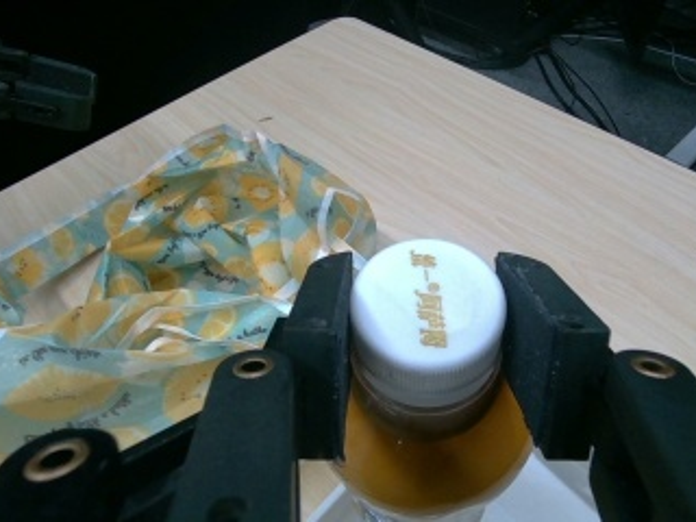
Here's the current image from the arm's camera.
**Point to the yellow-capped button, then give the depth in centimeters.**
no yellow-capped button in this image

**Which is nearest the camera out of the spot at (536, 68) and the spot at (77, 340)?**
spot at (77, 340)

